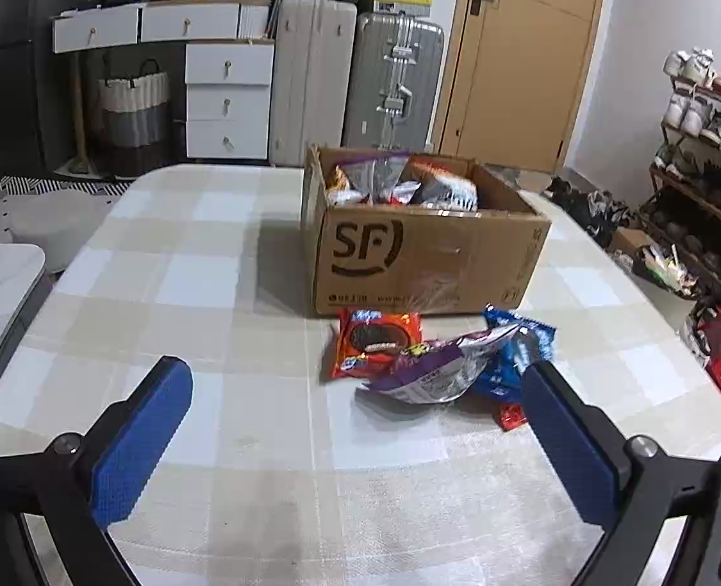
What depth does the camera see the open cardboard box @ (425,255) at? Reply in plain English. It's about 33.2 cm away.
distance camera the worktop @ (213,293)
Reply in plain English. Depth: 34.4 cm.
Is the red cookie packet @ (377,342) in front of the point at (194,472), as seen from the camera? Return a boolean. false
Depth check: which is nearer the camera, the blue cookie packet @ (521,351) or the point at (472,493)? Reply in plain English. The point at (472,493) is closer.
